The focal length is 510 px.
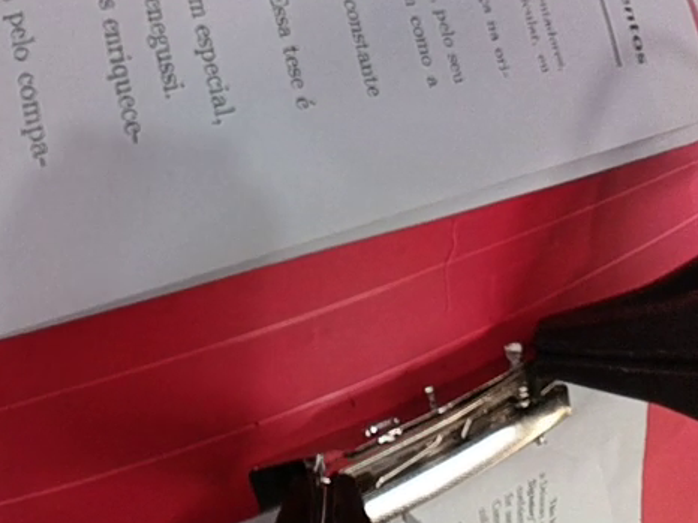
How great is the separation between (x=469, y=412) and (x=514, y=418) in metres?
0.01

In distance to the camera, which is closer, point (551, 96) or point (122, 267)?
point (122, 267)

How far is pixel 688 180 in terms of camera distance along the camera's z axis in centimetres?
16.2

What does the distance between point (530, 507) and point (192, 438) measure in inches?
4.21

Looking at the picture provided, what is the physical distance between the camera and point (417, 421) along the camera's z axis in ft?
0.38

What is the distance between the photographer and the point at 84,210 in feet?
0.26

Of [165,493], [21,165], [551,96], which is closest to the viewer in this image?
[21,165]

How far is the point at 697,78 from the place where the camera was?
162 mm

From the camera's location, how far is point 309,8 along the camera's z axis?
94 millimetres

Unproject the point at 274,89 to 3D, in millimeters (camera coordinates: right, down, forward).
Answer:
(-14, -33, 93)

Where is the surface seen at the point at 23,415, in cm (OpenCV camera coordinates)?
(-6.3, 3.1, 8.3)

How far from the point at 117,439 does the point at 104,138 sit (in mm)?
59

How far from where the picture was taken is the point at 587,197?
13.5cm

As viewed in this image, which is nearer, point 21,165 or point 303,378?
point 21,165

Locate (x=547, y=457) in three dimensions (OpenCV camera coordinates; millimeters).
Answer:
(60, 60, 140)

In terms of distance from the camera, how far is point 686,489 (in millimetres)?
190

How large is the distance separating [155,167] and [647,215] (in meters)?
0.15

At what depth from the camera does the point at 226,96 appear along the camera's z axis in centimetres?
8.9

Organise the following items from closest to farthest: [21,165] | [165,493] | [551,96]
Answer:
[21,165] < [165,493] < [551,96]

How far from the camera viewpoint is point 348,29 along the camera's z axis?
0.10m

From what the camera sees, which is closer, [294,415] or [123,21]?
[123,21]

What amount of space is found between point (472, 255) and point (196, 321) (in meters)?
0.07
